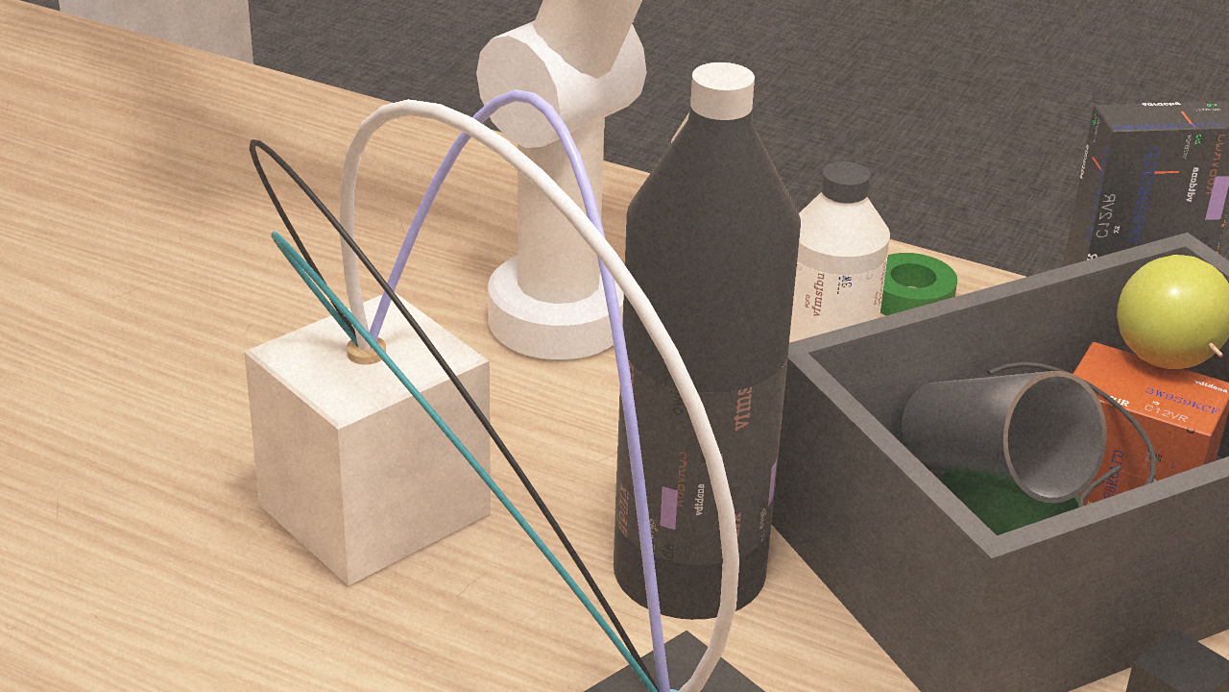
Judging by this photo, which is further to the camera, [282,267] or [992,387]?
[282,267]

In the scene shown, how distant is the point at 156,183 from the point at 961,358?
64.7 centimetres

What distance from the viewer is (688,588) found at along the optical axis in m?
1.033

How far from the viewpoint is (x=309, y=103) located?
154.4 cm

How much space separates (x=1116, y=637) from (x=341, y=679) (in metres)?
0.412

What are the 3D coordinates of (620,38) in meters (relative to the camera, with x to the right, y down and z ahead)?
(0.004, -0.185, 1.134)

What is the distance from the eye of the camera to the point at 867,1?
3472 mm

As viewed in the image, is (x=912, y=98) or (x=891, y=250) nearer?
(x=891, y=250)

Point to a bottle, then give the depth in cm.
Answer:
[839,256], 118.6 cm

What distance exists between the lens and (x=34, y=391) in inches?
47.40

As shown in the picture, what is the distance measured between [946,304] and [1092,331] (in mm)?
120

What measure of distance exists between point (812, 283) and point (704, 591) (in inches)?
10.02

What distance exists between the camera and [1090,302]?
114.6cm

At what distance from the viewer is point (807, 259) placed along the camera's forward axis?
3.926ft

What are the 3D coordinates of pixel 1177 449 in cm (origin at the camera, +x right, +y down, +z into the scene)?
(32.1, 5.9, 107.6)

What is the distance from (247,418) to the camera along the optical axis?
1.187 meters

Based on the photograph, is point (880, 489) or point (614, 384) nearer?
point (880, 489)

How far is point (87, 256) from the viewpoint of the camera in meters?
1.340
